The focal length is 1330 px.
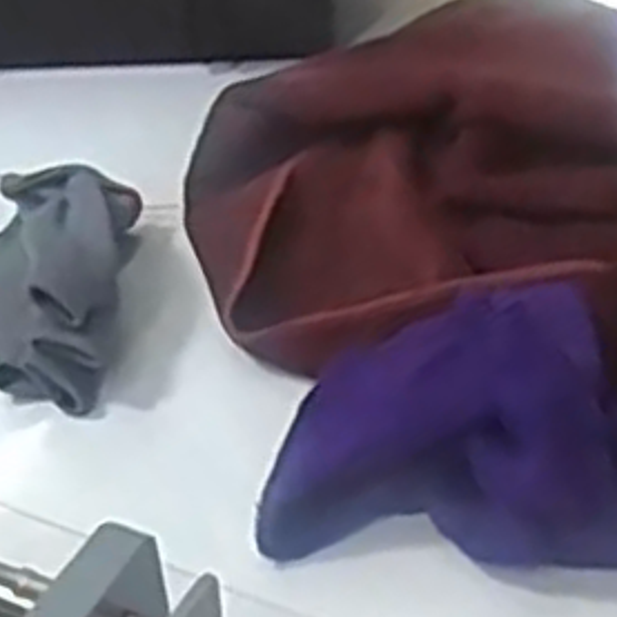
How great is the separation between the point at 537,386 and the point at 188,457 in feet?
0.437

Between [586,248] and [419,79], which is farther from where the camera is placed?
[419,79]

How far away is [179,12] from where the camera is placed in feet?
2.187

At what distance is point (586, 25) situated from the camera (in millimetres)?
573

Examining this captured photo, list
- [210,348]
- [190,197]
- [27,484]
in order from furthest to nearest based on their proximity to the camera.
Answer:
[190,197] > [210,348] > [27,484]

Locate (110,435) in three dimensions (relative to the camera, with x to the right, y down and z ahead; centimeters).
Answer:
(-7.2, 4.6, 47.8)

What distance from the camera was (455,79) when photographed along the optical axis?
0.547 meters

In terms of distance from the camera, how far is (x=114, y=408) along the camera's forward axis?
1.602 ft

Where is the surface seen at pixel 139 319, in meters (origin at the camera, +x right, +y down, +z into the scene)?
(-0.068, 0.005, 0.530)

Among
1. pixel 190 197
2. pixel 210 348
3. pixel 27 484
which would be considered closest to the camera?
pixel 27 484

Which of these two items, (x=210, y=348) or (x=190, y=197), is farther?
(x=190, y=197)

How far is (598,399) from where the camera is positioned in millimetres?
417

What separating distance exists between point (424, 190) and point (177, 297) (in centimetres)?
10.8

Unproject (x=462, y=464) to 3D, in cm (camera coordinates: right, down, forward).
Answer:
(4.7, 4.8, 40.5)

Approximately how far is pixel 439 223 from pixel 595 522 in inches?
6.47

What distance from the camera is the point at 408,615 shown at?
0.405 m

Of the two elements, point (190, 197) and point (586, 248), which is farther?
point (190, 197)

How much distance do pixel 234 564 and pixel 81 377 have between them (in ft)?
0.327

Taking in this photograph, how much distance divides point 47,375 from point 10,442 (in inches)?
1.10

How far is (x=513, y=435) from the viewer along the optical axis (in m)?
0.399

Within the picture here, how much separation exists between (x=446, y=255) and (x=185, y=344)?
0.350 feet

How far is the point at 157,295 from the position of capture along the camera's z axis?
543mm

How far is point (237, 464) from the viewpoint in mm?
461
